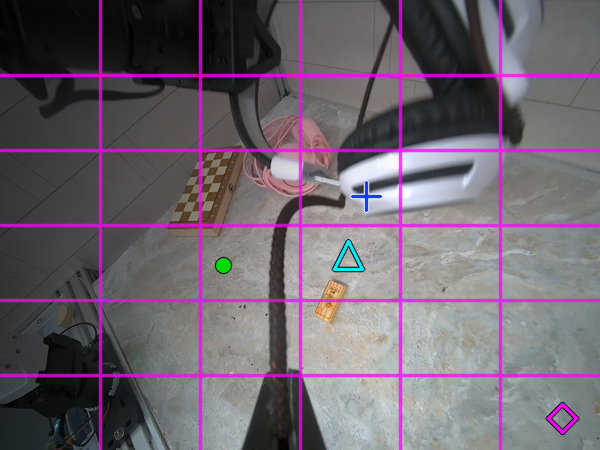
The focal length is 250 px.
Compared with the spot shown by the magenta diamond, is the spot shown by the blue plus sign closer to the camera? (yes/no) Yes
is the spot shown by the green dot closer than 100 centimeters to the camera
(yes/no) Yes
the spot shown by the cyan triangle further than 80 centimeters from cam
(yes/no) No
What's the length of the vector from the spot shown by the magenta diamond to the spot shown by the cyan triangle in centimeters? 30.1 centimeters
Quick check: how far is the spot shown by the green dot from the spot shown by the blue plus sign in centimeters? 40.2 centimeters
